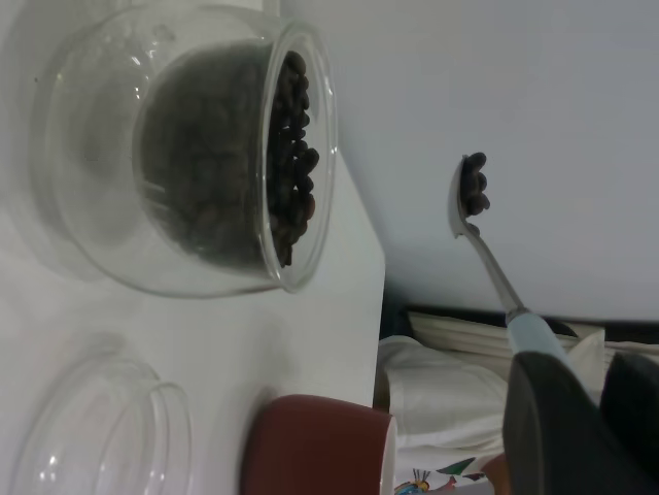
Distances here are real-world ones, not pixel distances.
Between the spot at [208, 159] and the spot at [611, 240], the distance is 31.0 in.
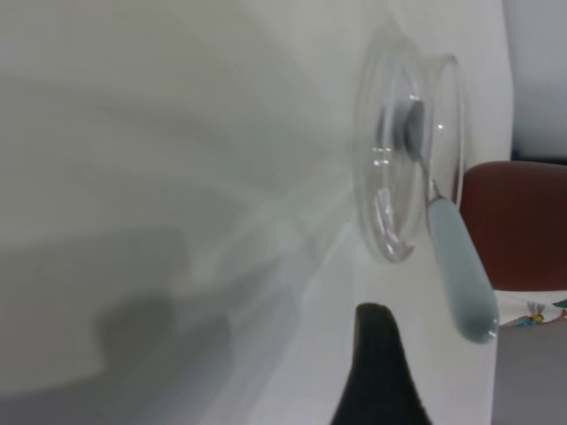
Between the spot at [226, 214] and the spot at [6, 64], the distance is 2.2 in.
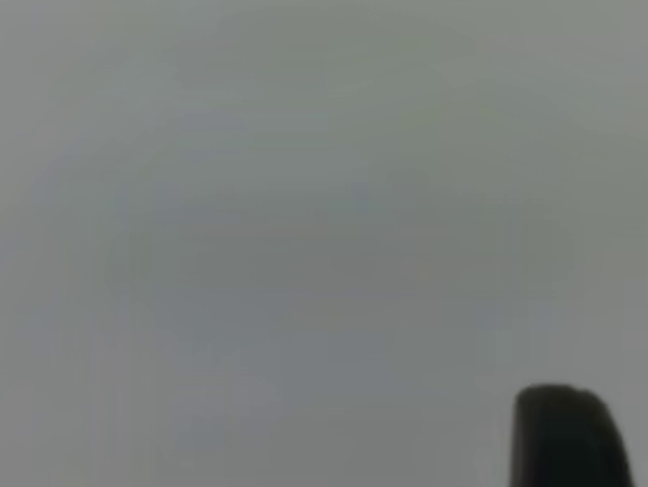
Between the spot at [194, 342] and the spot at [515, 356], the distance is 4.3 in.
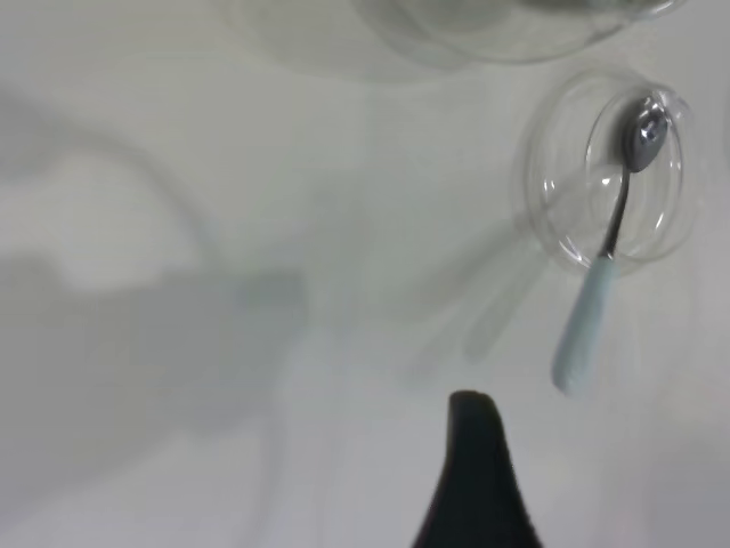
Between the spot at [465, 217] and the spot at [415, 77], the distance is 2.2 in.
